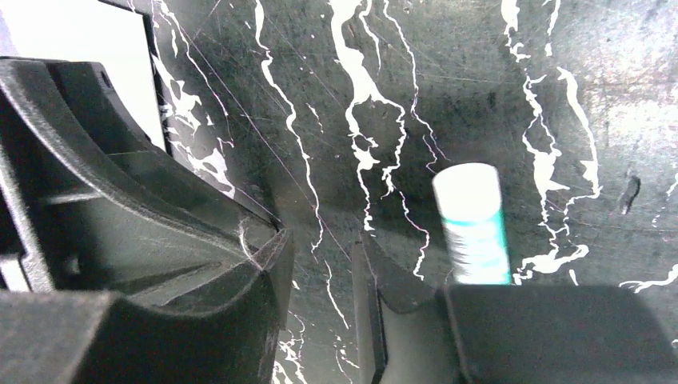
Q1. What is the depth value of point x=133, y=158? Answer in inches.
A1. 6.0 in

Q2. Can you tell if point x=214, y=51 is closer to the camera than point x=468, y=178?
A2. no

Q3. Give me the range from the camera to point x=106, y=26. Answer in inches.
A3. 6.6 in

Q4. Say whether point x=235, y=280 is located less than 1.6 in from the camera that shot this.
A4. no

Q5. Could you tell me how far apart point x=468, y=178 and point x=133, y=158 really are? Answer in inches.
A5. 5.6 in

Q6. What's the distance from my viewpoint to point x=587, y=100? Answer in inches.
A6. 3.9 in

